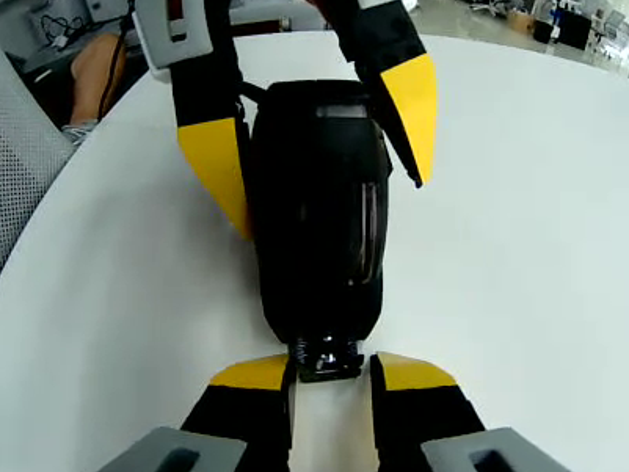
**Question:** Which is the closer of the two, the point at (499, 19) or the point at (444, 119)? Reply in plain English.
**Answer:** Comparing the point at (499, 19) and the point at (444, 119), the smaller distance from the camera belongs to the point at (444, 119).

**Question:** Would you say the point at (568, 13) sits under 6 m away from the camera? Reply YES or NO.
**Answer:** YES.

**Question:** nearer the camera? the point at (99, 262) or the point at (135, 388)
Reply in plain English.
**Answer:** Comparing the point at (99, 262) and the point at (135, 388), the smaller distance from the camera belongs to the point at (135, 388).

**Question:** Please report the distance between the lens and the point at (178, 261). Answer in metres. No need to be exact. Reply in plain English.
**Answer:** Measured from the camera, the point at (178, 261) is 0.17 m away.

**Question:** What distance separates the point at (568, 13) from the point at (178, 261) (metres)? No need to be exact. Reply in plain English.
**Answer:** The distance separating the point at (568, 13) and the point at (178, 261) is roughly 5.36 m.

